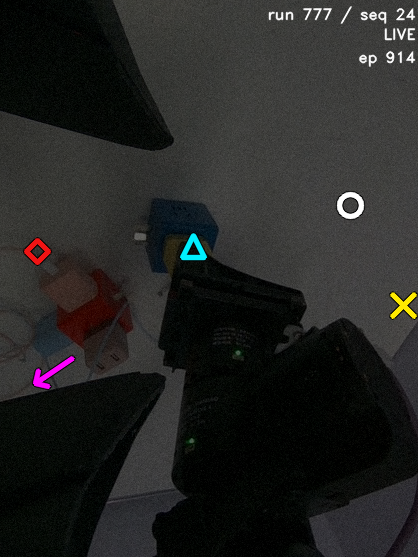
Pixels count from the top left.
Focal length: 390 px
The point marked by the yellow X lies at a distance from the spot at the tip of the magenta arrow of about 585 millimeters.
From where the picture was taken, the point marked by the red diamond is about 411 millimeters away.
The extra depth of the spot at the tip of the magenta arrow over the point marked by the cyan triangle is 175 millimeters.
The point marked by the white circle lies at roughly 492 millimeters from the camera.
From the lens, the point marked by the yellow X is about 652 millimeters away.
